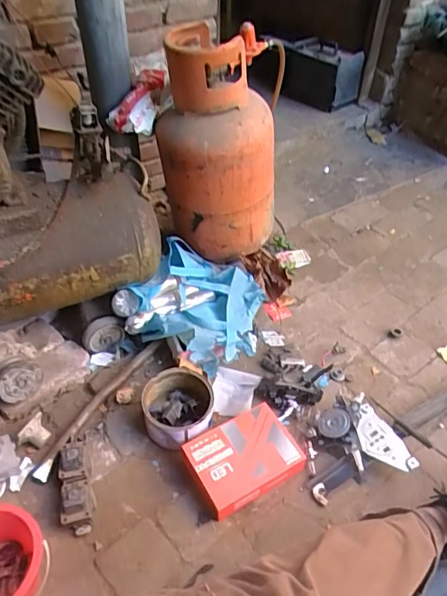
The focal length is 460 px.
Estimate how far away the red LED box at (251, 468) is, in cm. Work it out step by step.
Endpoints: (198, 487), (289, 432)
Real size ≈ 21.9 cm
Size in the image = √((289 - 198)² + (487 - 432)²) = 106 px
Depth = focal length × real size / size in the image = 460 × 21.9 / 106 = 95.0 cm
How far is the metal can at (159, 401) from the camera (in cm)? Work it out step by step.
Endpoints: (177, 367), (177, 450)
Real size ≈ 18.0 cm
Size in the image = 450 - 367 = 83 px
Depth = focal length × real size / size in the image = 460 × 18.0 / 83 = 99.8 cm
